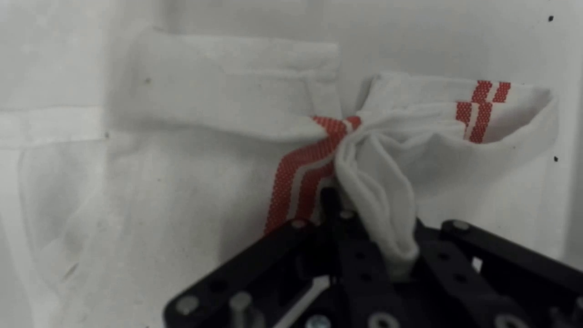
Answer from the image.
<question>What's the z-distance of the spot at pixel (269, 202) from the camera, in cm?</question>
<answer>17.1</answer>
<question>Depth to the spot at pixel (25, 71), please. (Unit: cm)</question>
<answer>14.7</answer>
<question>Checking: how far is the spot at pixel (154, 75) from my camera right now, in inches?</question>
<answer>6.2</answer>
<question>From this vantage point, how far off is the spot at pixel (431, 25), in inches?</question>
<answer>6.9</answer>
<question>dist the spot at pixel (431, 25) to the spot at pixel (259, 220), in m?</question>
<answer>0.136</answer>
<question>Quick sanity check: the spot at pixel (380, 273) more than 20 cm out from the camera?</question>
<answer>Nope.</answer>
